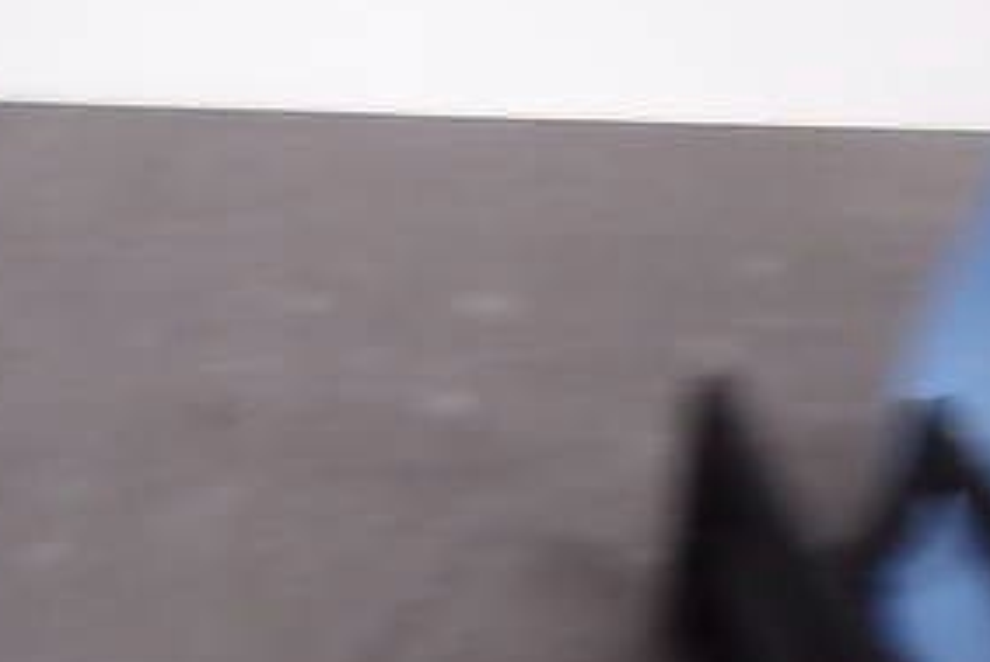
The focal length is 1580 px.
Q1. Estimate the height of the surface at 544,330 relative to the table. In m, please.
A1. Its height is 0.000 m.

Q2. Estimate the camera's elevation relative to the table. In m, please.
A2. It's 0.259 m up.

